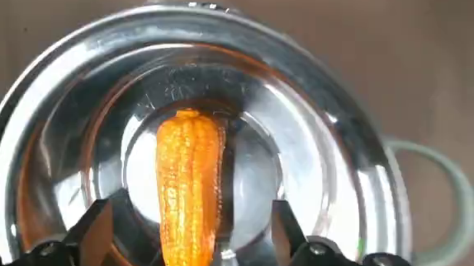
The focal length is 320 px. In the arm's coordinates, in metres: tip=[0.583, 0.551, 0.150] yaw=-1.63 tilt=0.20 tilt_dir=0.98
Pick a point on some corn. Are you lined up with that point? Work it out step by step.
Corn: pixel (189, 177)
Spot straight below the gripper: (213, 175)
Gap right in the picture: about -0.015 m
Gap up in the picture: about 0.000 m
Picture right, in the arm's axes = (cos(yaw), sin(yaw)) = (cos(-1.63), sin(-1.63)) = (-0.059, -0.998)
Picture up, in the arm's axes = (-sin(yaw), cos(yaw)) = (0.998, -0.059)
Move = gap right * picture right + gap up * picture up = -0.015 * (-0.059, -0.998) + 0.000 * (0.998, -0.059) = (0.001, 0.015) m
New position = tip + move = (0.583, 0.551) + (0.001, 0.015) = (0.584, 0.566) m
Length of the move = sqrt(0.001^2 + 0.015^2) = 0.015 m
Lined up (within 0.02 m)? 0.015 < 0.02, so yes
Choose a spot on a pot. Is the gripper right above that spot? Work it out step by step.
Pot: pixel (54, 110)
Spot straight below the gripper: (213, 175)
Gap right in the picture: about -0.098 m
Gap up in the picture: about 0.044 m
Picture right, in the arm's axes = (cos(yaw), sin(yaw)) = (cos(-1.63), sin(-1.63)) = (-0.059, -0.998)
Picture up, in the arm's axes = (-sin(yaw), cos(yaw)) = (0.998, -0.059)
Move = gap right * picture right + gap up * picture up = -0.098 * (-0.059, -0.998) + 0.044 * (0.998, -0.059) = (0.050, 0.095) m
New position = tip + move = (0.583, 0.551) + (0.050, 0.095) = (0.633, 0.646) m
Length of the move = sqrt(0.050^2 + 0.095^2) = 0.107 m
Lined up (within 0.02 m)? 0.107 >= 0.02, so no
